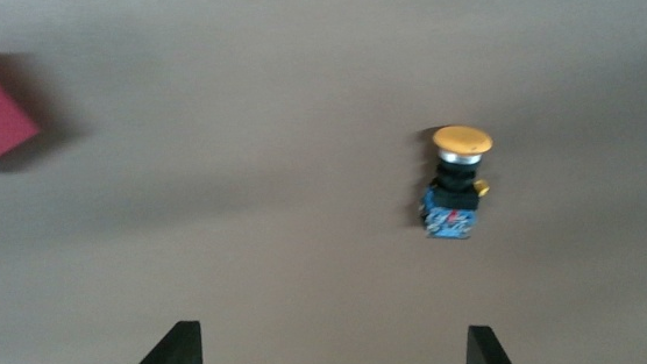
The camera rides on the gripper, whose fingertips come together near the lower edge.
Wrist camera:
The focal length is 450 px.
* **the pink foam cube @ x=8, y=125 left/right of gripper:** left
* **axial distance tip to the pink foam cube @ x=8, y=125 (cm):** 12
